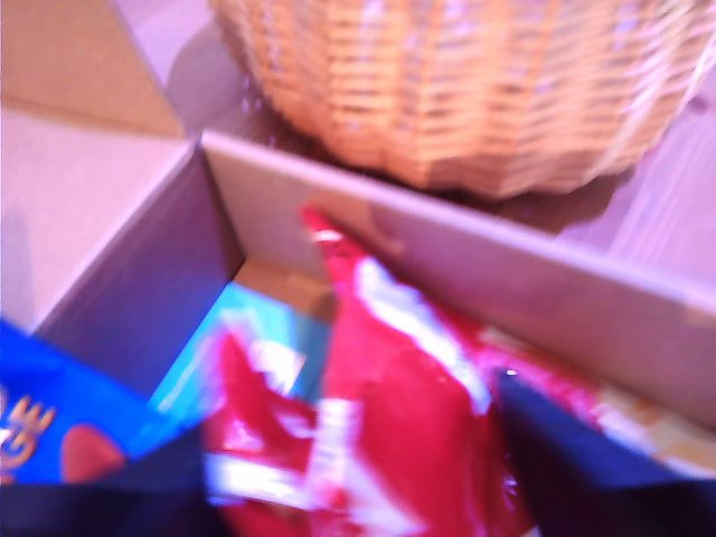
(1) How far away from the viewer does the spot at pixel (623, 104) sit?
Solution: roughly 16.4 cm
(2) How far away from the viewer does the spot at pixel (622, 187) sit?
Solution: roughly 23.0 cm
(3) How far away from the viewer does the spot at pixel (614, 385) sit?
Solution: roughly 17.3 cm
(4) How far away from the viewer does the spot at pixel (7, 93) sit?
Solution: roughly 17.3 cm
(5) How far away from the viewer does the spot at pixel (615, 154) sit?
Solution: roughly 18.8 cm
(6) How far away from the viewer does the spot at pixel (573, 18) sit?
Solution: roughly 14.0 cm
